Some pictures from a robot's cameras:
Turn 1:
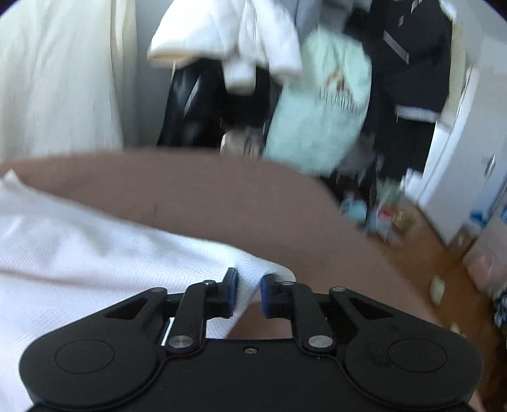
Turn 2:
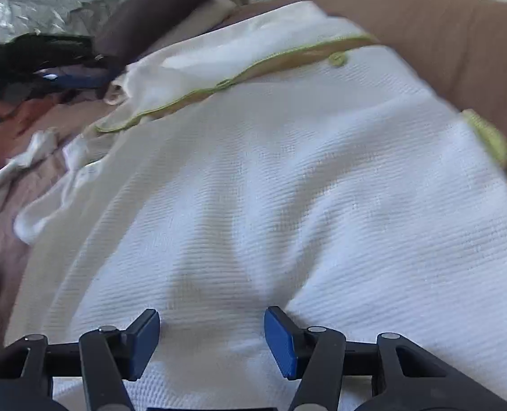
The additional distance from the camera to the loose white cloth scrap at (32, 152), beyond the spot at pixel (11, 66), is 21.6 centimeters.
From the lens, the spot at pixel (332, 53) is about 25.8 centimeters away.
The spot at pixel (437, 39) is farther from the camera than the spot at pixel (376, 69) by 6.1 centimeters.
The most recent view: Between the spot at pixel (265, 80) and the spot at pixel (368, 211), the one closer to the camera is the spot at pixel (368, 211).
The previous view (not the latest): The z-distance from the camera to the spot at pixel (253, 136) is 88.6 centimeters.
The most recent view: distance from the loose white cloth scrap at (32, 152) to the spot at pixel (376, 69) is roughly 46.4 centimeters
